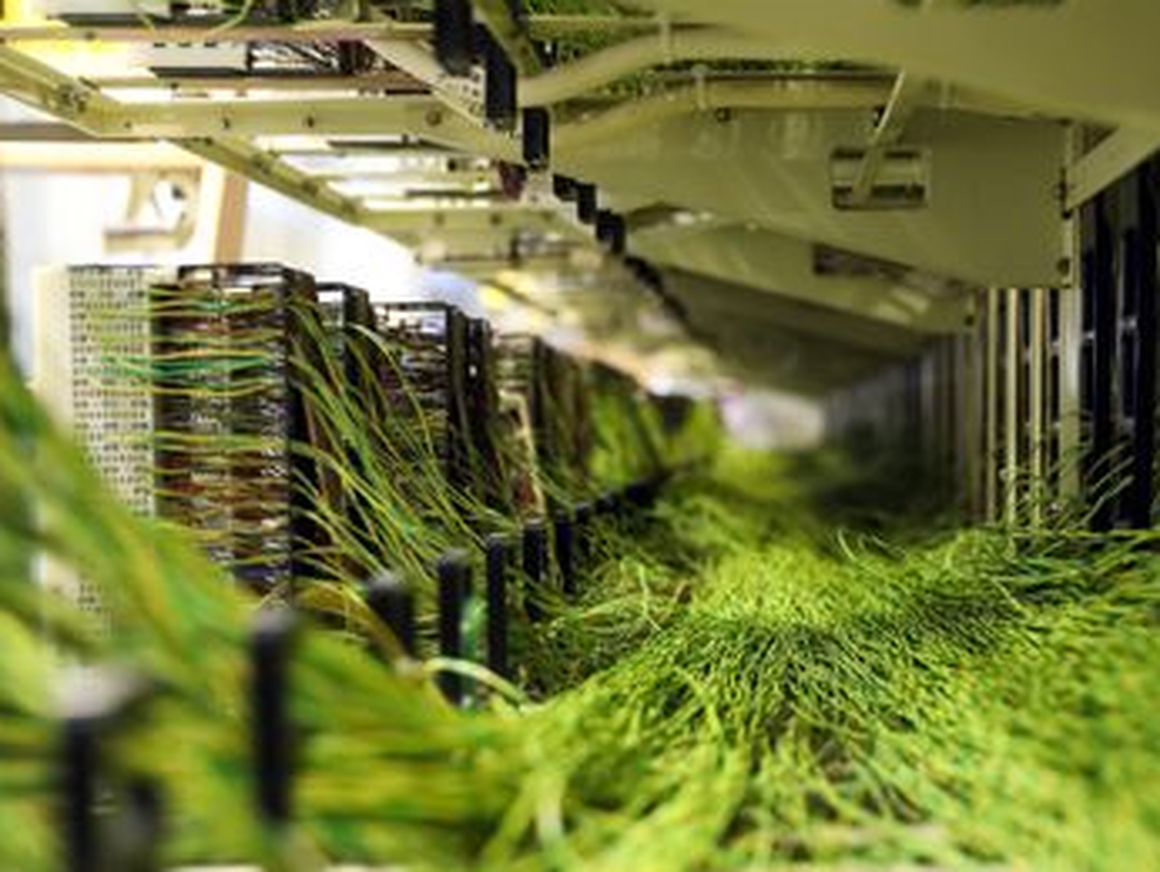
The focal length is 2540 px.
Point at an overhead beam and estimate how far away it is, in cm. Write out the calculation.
Position in the image: (712, 105)
Edges: (554, 129), (883, 82)
Apparent size = sqrt((883 - 554)^2 + (129 - 82)^2) = 332 px
Actual size: about 27.8 cm
Distance from the camera = focal length * actual size / apparent size = 2540 * 27.8 / 332 = 212.7 cm
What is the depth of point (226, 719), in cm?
117.1
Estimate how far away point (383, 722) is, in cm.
119.3
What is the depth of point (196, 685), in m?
1.17
